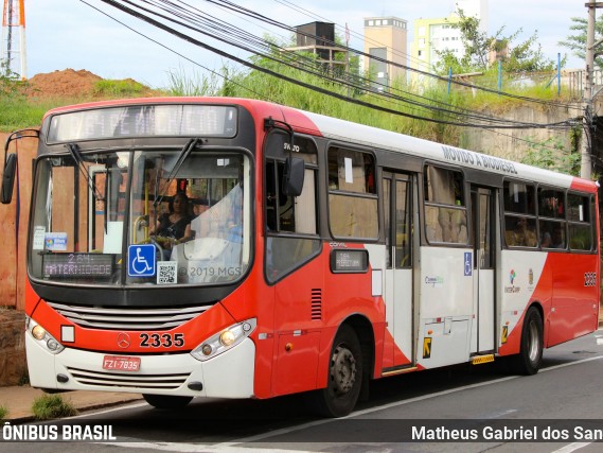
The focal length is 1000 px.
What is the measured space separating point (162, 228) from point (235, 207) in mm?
702

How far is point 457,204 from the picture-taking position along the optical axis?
44.3 ft

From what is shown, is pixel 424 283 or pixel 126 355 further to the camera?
pixel 424 283

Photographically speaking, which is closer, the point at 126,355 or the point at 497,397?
the point at 126,355

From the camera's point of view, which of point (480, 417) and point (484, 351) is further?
point (484, 351)

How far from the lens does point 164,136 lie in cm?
943

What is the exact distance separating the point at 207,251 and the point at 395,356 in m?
3.56

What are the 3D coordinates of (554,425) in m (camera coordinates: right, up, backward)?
(2.61, -2.05, -10.27)

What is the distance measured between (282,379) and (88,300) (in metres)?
1.97

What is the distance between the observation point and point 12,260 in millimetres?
13988

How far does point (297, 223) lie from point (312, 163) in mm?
739

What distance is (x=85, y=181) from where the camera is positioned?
31.7 ft

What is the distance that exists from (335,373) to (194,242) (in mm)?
2424

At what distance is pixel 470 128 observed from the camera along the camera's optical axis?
37576mm

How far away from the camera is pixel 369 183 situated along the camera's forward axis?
1136 cm

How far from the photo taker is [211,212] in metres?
9.19

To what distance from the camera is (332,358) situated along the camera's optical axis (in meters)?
10.5

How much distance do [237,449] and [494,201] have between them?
740 centimetres

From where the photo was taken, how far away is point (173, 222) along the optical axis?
9.16 m

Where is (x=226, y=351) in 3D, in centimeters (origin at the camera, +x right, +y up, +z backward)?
(-68, -112, -893)

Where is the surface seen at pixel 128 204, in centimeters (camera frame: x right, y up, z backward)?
(-162, 21, -930)

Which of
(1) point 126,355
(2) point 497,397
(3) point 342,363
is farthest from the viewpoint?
(2) point 497,397

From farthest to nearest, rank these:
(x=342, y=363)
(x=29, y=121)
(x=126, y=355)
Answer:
(x=29, y=121)
(x=342, y=363)
(x=126, y=355)
